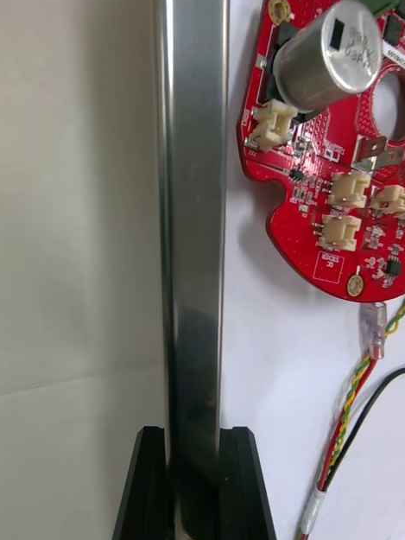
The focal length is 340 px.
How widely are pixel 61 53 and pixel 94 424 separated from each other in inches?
4.69

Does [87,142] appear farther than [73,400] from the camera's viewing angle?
No

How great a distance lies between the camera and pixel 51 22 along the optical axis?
0.086 meters

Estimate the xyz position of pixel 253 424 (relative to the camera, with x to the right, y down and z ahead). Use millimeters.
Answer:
(22, 68, 149)

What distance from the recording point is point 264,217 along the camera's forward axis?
121mm

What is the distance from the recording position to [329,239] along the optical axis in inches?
4.87

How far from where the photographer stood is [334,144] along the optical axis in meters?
0.118

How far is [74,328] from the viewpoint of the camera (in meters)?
0.111

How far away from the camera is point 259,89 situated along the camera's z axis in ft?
0.345

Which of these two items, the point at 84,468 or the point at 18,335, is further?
the point at 84,468

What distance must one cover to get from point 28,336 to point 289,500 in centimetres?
15.0

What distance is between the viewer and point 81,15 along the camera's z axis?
0.282 feet

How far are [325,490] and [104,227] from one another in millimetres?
173

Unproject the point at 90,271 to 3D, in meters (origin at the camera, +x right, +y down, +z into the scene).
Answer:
(-0.035, 0.001, 0.107)

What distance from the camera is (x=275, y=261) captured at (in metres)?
0.128

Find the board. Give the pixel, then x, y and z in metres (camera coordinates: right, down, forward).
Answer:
(342, 193), at (0.049, -0.027, 0.120)

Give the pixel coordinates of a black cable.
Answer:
[370,403]

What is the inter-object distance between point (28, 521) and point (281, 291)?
0.132m
